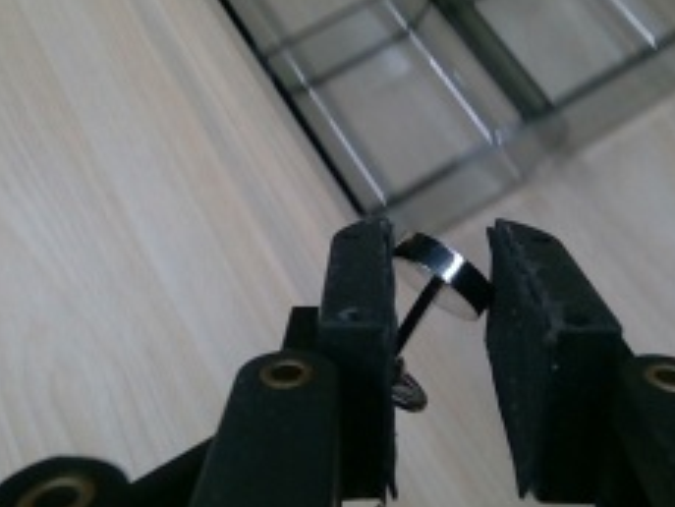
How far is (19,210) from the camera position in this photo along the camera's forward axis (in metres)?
0.20

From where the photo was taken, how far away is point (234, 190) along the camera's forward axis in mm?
193

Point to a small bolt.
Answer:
(431, 293)

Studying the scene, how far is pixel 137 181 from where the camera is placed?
7.73 inches

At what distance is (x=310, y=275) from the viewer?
0.18 m

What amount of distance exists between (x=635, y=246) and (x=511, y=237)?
0.11m

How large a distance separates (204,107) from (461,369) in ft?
0.36

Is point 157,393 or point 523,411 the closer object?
point 523,411

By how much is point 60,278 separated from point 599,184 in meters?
0.16

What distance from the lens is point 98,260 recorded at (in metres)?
0.19

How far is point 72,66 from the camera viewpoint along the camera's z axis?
21.0 cm

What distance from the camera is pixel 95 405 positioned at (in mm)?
178

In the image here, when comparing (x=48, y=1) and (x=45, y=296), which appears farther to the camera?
(x=48, y=1)

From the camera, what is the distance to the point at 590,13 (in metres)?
0.20

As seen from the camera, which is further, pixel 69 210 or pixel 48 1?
pixel 48 1

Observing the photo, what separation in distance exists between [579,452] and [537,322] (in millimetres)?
16

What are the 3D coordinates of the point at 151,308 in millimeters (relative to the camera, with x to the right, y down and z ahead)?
(-52, 15, 185)

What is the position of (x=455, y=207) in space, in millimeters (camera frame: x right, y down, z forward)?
(34, -13, 179)
